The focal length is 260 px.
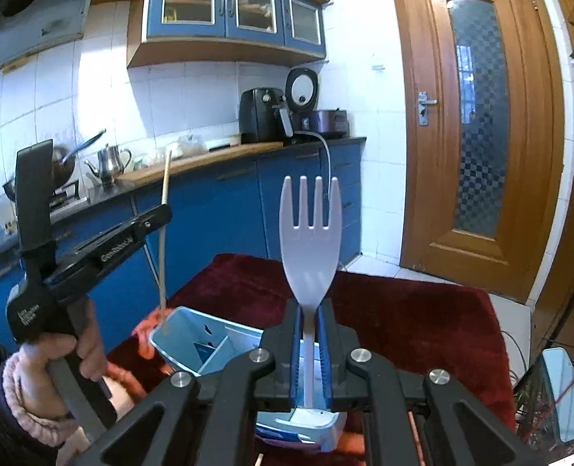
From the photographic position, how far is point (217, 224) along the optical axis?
86.5cm

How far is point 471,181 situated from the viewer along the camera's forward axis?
1.020 meters

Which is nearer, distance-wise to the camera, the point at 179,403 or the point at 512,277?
the point at 179,403

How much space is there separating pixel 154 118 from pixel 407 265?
5.349 feet

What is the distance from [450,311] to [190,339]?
37.8cm

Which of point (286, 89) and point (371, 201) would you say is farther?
point (371, 201)

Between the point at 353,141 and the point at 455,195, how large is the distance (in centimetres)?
62.5

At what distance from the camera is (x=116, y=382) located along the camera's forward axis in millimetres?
267

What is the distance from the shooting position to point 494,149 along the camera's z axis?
34.51 inches

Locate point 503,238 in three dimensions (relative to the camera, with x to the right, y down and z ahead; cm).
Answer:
(110.1, 1.8, 96.7)

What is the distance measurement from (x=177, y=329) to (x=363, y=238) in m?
1.533

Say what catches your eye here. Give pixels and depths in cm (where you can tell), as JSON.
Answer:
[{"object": "white plastic fork", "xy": [309, 235]}, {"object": "chopstick", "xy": [162, 243]}, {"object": "wooden door", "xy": [478, 127], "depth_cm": 89.6}, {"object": "dark red cloth", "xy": [411, 319], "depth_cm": 34.0}]

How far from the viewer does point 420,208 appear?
126.8 cm

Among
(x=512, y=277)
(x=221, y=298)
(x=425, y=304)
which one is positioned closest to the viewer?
(x=425, y=304)

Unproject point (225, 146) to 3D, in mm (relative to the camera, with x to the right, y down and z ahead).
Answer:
(-269, -376, 1054)

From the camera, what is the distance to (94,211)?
0.555 metres

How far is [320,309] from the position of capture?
0.367ft

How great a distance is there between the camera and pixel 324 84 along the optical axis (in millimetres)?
1418
